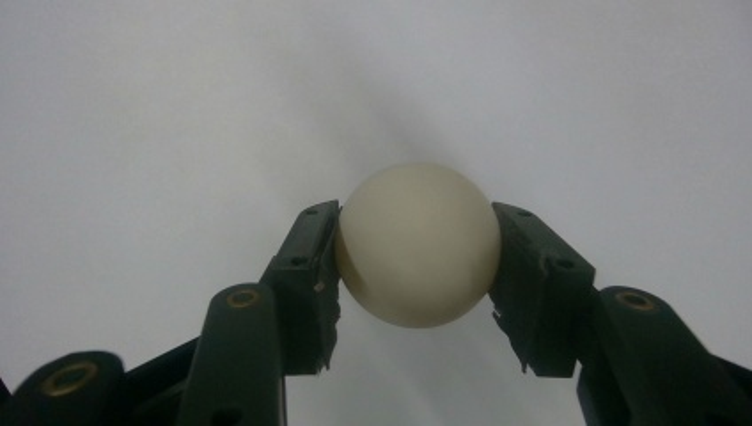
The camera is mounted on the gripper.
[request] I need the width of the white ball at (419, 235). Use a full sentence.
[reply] The true width of the white ball at (419, 235) is 3.8 centimetres.
